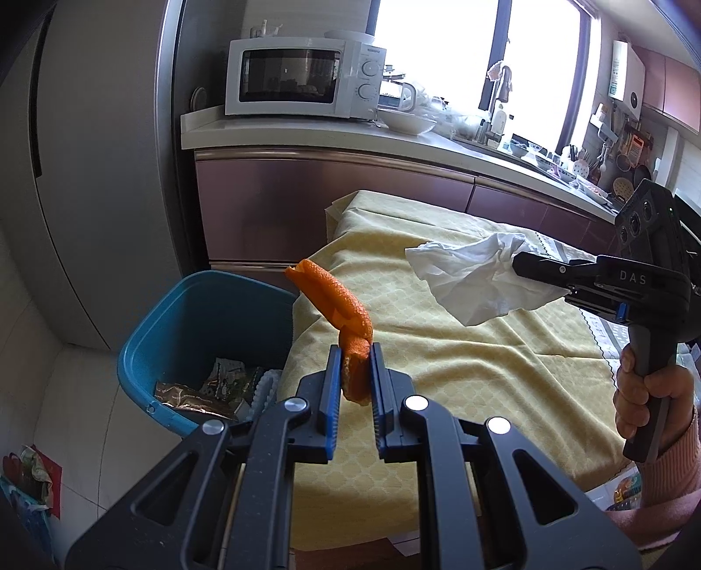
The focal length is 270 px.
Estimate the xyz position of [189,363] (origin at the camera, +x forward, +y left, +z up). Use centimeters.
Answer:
(32.9, 23.8, -11.5)

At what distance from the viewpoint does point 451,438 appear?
0.06 m

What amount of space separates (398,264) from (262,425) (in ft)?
0.84

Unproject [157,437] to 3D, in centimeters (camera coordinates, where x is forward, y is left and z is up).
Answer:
(61.1, 65.6, -51.3)

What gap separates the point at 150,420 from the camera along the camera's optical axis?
0.64 meters

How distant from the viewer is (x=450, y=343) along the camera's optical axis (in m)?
0.22

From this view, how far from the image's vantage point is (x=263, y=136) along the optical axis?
1.667 ft

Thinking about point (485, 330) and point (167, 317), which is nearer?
point (485, 330)

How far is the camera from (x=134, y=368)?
21.2 centimetres

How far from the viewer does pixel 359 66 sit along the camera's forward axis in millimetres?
579

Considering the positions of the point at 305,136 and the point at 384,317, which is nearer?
the point at 384,317

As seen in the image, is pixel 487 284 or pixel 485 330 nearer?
pixel 487 284

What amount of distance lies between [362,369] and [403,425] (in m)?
0.04

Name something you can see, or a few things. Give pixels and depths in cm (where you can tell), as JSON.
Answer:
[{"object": "tissue", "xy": [473, 276], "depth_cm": 17.3}, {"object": "blue trash bin", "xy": [175, 316], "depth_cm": 29.4}, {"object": "orange peel", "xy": [338, 303], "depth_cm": 13.7}, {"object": "white microwave", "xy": [302, 75], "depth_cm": 57.7}, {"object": "grey fridge", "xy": [88, 176]}, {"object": "bowl", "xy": [405, 121], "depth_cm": 65.8}]

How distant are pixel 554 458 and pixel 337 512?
173 millimetres

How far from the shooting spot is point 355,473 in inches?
5.26

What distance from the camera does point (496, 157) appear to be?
1020 mm

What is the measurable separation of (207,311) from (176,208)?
38.2cm
